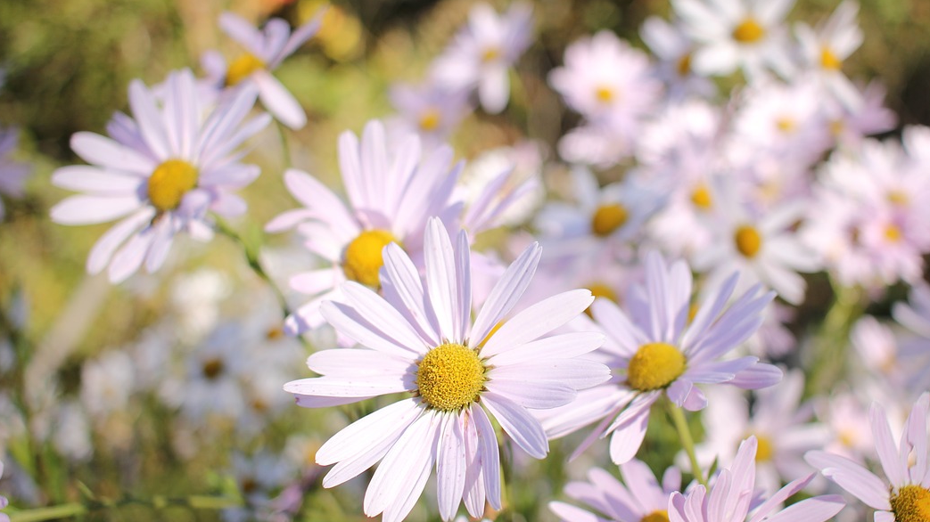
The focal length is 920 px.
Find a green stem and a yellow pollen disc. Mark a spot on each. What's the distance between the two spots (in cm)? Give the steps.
Green stem: at (119, 502), depth ≈ 20.0 cm
Yellow pollen disc: at (449, 377), depth ≈ 17.1 cm
Offset in the image plane ≈ 8.0 cm
Depth offset = 20.0 - 17.1 = 2.9 cm
Distance = sqrt(offset in the image plane^2 + depth offset^2) = sqrt(8.0^2 + 2.9^2) = 8.5 cm
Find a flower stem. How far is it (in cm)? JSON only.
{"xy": [686, 437], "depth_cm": 17.6}
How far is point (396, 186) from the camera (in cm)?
20.5
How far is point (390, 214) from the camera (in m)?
0.20
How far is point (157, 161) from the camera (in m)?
0.22
